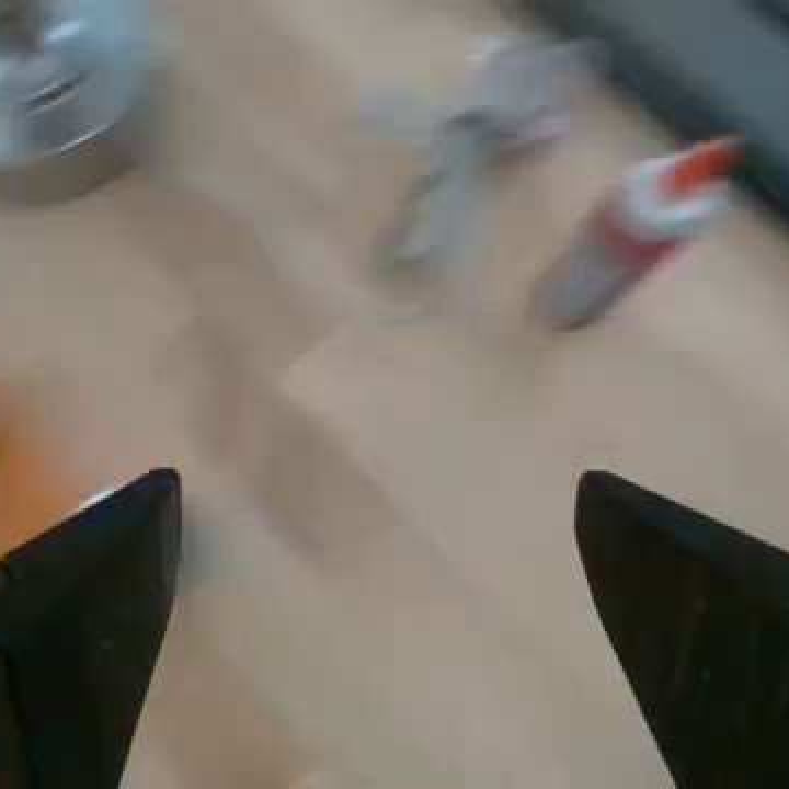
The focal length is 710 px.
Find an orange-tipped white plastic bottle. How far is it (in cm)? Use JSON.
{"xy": [658, 211], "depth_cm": 25.5}
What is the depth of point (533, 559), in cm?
30.7
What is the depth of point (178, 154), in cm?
35.3
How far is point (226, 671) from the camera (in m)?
0.28
